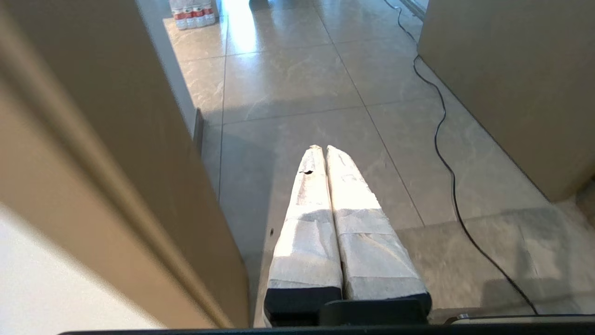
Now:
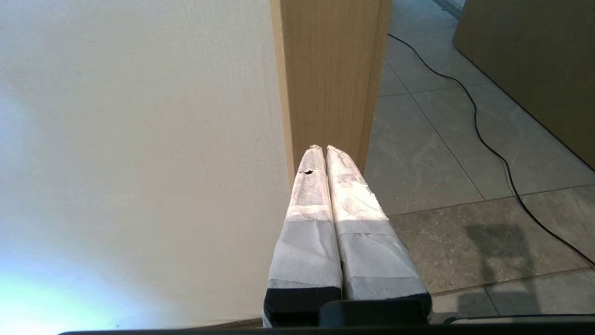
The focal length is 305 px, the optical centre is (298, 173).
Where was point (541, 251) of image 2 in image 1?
[474, 285]
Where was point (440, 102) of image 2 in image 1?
[395, 115]
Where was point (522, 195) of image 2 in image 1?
[465, 221]
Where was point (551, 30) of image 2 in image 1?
[500, 44]
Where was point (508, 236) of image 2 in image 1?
[442, 268]
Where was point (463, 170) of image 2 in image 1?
[407, 192]
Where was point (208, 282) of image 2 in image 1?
out of view
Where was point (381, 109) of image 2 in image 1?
[332, 124]
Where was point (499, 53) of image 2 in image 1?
[456, 64]
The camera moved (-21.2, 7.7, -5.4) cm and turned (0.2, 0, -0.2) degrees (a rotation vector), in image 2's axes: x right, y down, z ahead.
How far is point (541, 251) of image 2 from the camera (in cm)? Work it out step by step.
Match in image 1: (474, 285)
Lens distortion: small
Without the rotation = (474, 285) rotated by (-0.2, 0, 0.2) degrees = (474, 287)
Parallax in x = 474 - 541 = -67 px
Pixels from centre = 474 - 298 = 176 px
Depth = (focal length * move right - pixels from centre * move ahead) / parallax = (305 * (-21.2) - 176 * (-5.4)) / (-67) = (-6466 - (-950.4)) / (-67) = -5515.6 / (-67) = 82.3 cm
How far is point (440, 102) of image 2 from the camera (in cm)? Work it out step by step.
Match in image 1: (395, 115)
Lens distortion: small
Without the rotation = (395, 115) rotated by (-0.2, 0, 0.2) degrees = (395, 116)
Parallax in x = 395 - 440 = -45 px
Pixels from centre = 395 - 298 = 97 px
Depth = (focal length * move right - pixels from centre * move ahead) / parallax = (305 * (-21.2) - 97 * (-5.4)) / (-45) = (-6466 - (-523.8)) / (-45) = -5942.2 / (-45) = 132.0 cm
